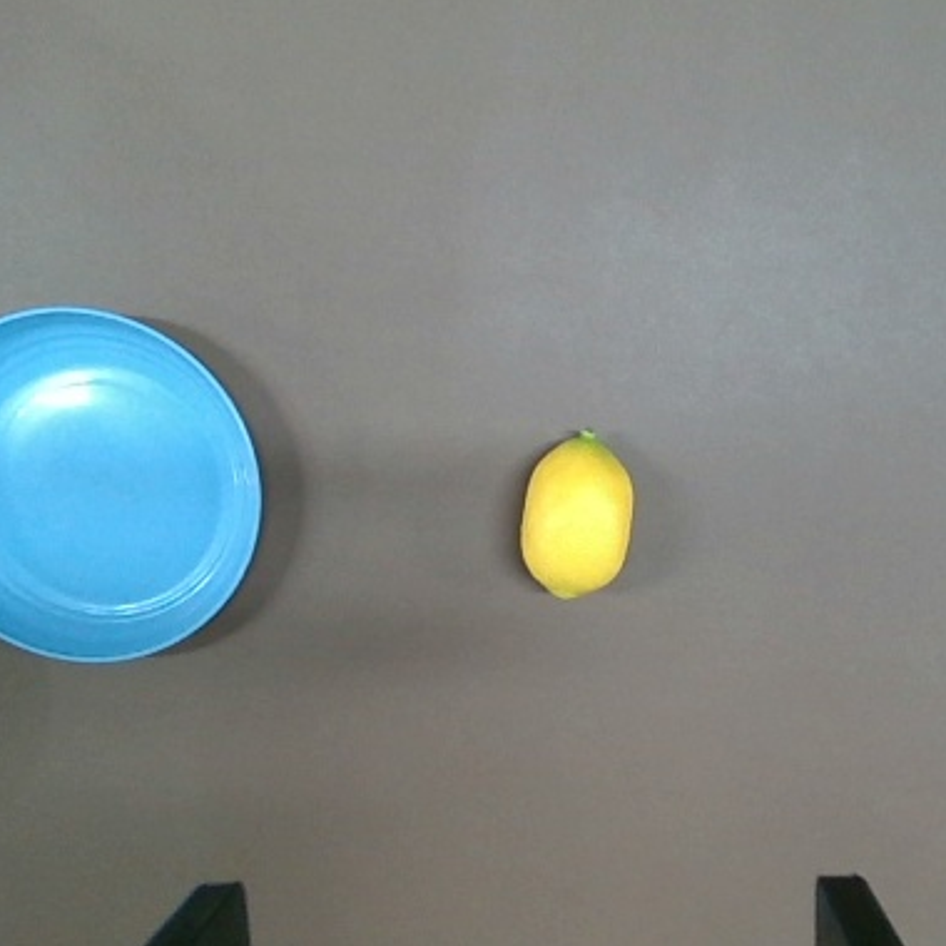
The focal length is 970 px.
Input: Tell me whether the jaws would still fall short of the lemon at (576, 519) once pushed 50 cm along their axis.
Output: nope
